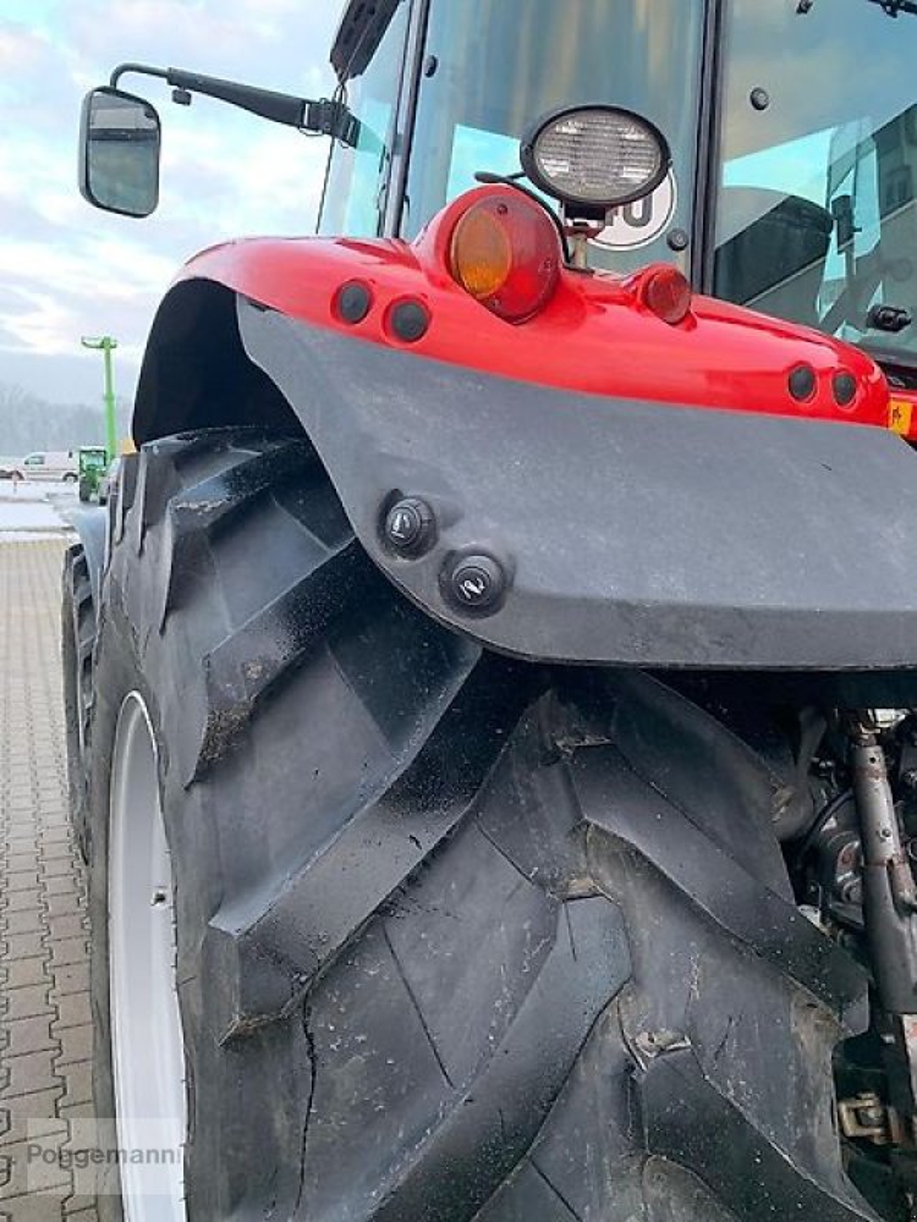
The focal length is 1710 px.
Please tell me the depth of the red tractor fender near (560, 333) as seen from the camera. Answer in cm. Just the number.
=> 170.1
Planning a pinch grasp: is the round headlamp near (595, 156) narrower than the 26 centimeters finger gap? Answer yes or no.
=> Yes
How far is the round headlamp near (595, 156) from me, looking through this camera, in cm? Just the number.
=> 178.3
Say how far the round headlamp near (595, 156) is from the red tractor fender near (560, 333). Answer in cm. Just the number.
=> 21.8
